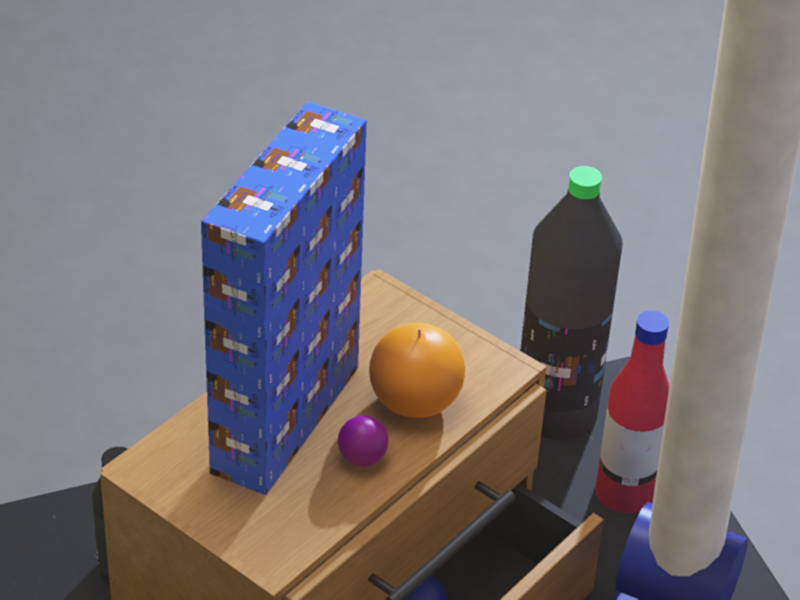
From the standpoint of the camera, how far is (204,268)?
153.2cm

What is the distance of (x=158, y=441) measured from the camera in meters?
1.71

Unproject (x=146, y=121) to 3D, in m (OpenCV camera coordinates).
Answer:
(-0.478, -0.337, 3.766)

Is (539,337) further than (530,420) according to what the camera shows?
Yes

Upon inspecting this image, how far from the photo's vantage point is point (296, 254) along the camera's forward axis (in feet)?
5.10

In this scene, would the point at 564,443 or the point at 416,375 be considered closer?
the point at 416,375

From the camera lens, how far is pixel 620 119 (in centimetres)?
383.0

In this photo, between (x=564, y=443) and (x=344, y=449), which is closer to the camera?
(x=344, y=449)

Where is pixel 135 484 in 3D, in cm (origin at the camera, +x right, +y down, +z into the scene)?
(-22.1, 15.4, 167.2)

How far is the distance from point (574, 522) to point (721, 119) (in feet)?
1.88

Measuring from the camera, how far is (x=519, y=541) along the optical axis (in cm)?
192.1

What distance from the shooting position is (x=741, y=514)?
3.07m

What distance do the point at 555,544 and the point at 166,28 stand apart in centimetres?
233.6

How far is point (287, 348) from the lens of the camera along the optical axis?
1604mm

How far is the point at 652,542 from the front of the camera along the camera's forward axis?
5.767 ft

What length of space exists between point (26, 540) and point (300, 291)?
50.5 centimetres

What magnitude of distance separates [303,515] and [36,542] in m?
0.39

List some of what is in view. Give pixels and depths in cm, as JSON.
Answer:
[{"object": "ball", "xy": [363, 440], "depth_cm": 166.9}]
